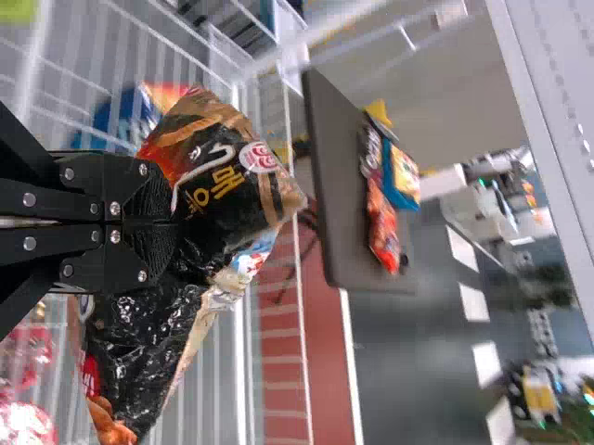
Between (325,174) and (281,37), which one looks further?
(281,37)

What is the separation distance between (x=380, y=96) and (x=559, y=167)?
4.912 feet

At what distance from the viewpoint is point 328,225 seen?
1.052 meters

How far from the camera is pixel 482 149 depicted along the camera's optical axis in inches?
77.10

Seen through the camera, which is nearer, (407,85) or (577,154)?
(577,154)

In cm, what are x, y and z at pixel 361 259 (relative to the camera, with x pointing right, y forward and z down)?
(19.1, 116.2, 12.3)

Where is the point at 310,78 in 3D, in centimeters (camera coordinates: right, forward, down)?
(3.2, 123.6, -48.3)

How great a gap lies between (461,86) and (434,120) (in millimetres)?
216

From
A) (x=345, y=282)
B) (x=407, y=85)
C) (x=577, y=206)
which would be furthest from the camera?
(x=407, y=85)

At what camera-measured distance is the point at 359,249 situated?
1.166 meters

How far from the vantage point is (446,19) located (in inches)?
60.64

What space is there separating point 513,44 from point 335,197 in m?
0.834

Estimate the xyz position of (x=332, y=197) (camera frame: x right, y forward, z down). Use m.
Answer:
(0.096, 1.120, -0.069)

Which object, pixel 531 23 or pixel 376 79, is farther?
pixel 376 79

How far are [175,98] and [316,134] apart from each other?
2.354 ft

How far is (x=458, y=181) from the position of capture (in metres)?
2.330

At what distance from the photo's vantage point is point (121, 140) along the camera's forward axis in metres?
0.452

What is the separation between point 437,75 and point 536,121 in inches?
55.35

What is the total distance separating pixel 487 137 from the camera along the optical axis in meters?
1.847

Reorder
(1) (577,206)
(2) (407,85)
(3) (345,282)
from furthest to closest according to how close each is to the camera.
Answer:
(2) (407,85) > (3) (345,282) > (1) (577,206)

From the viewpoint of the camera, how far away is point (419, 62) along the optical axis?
1.566m

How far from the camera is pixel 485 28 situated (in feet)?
4.689

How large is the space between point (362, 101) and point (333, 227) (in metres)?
0.889
